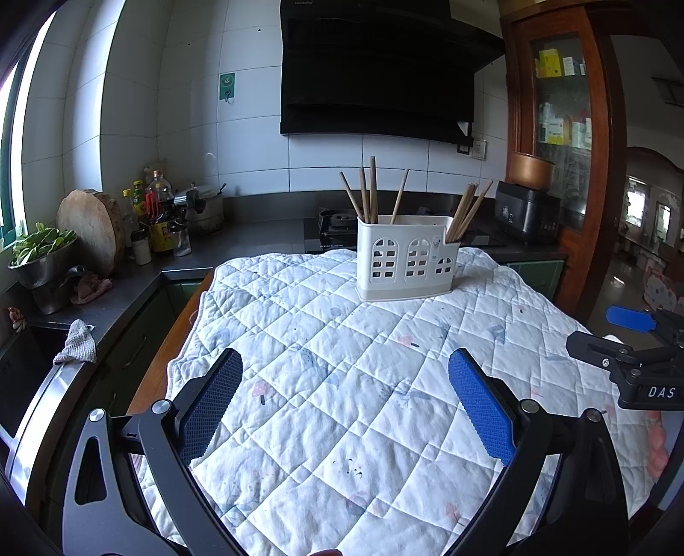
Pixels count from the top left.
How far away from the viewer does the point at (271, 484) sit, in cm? 17.9 centimetres
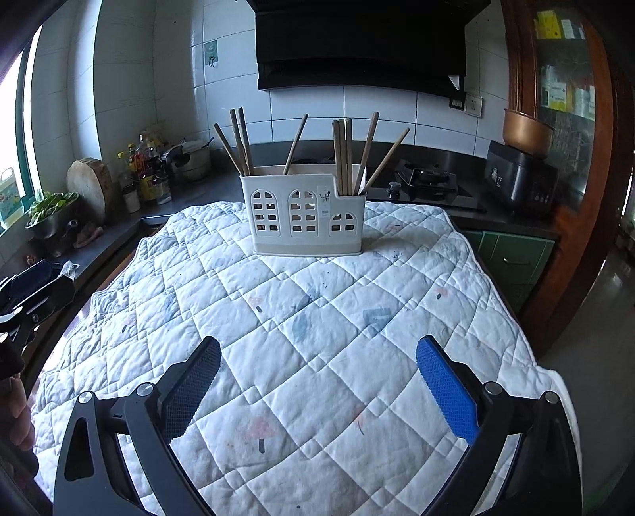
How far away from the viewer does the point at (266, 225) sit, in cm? 39.9 centimetres
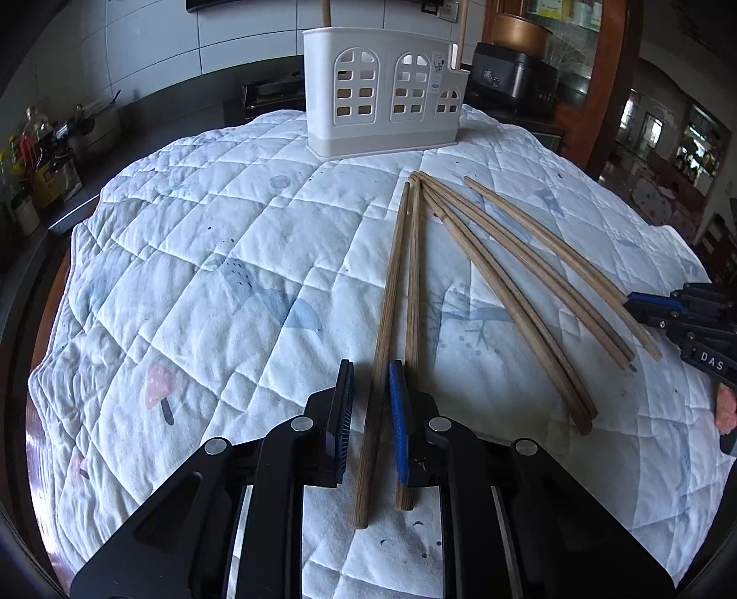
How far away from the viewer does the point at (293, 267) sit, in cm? 17.0 centimetres
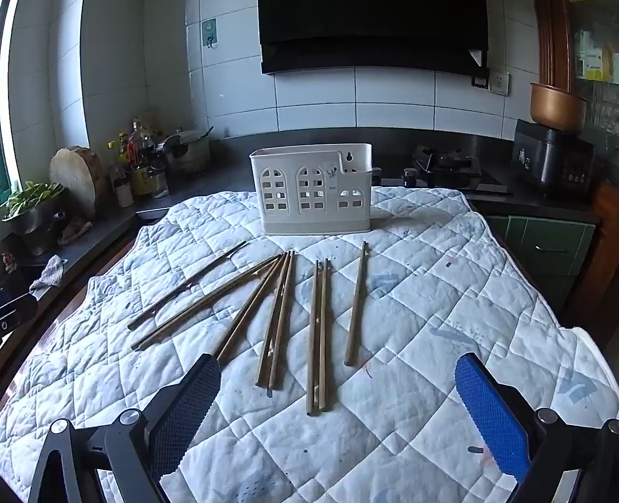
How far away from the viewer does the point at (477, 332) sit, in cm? 27.1 centimetres
